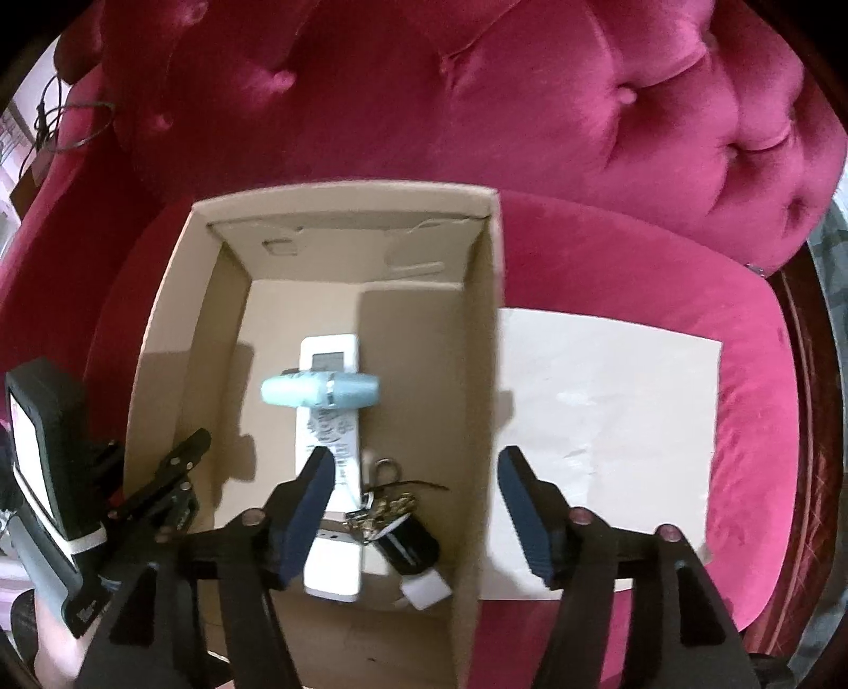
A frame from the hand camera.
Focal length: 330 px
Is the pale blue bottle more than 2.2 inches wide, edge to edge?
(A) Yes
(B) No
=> B
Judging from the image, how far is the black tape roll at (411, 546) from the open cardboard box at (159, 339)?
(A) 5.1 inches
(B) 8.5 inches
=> B
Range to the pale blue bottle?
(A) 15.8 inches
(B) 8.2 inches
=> B
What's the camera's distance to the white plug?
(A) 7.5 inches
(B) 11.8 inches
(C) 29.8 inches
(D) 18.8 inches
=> A
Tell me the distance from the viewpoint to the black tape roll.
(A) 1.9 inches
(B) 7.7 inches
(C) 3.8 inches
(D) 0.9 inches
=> B
